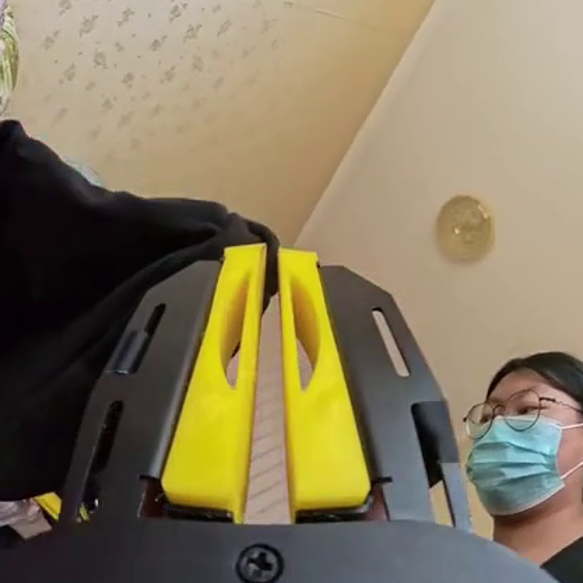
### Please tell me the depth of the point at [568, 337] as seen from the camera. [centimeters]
Around 242.6 cm.

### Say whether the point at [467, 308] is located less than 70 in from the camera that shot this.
No.

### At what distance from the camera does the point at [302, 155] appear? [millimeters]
Around 3240 mm.

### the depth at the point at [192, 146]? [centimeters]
Around 253.3 cm.

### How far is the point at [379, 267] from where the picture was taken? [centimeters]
Around 356.0 cm.

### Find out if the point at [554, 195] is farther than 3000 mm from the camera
No.

